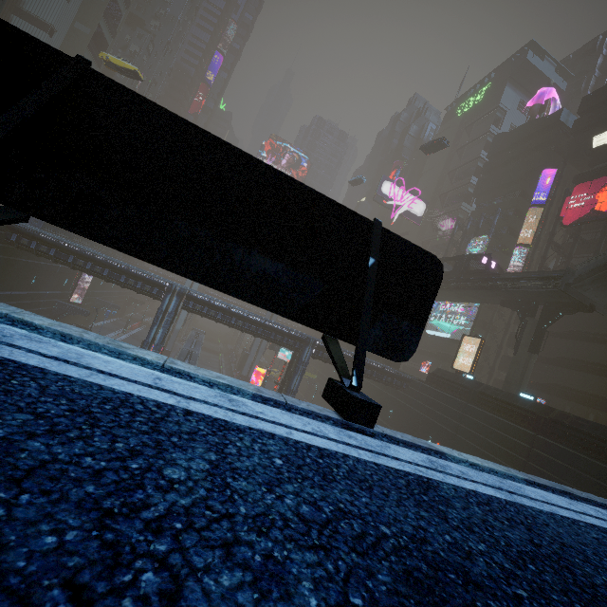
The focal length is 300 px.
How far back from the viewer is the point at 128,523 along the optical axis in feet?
3.28

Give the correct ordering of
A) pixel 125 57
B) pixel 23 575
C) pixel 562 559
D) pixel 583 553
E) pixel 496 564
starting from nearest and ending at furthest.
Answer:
pixel 23 575, pixel 496 564, pixel 562 559, pixel 583 553, pixel 125 57

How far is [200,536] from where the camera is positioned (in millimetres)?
1061

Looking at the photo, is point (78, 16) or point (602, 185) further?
point (78, 16)

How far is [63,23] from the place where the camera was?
151ft

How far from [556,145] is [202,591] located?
60.6m

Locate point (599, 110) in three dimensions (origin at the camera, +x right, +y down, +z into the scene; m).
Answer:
(36.83, -23.99, 37.72)

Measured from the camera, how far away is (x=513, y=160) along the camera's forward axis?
49.0m

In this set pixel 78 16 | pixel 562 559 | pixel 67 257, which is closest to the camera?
pixel 562 559

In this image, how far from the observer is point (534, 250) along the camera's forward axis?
39.2m

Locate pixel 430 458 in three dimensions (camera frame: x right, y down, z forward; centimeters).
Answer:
(137, 168, 328)

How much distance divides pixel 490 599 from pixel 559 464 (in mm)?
24939

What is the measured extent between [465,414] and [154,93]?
294 feet

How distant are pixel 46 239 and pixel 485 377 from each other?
51.9 meters

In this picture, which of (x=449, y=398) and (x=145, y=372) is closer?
(x=145, y=372)

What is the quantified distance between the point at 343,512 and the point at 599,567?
216 cm

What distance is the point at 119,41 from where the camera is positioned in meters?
64.1

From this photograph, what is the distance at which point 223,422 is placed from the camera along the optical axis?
2.07 meters

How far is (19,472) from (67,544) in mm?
358

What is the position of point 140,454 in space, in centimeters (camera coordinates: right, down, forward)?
(-74, 68, 137)

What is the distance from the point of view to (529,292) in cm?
2725

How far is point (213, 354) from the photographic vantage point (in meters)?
70.8

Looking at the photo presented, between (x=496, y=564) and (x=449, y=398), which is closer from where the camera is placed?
(x=496, y=564)
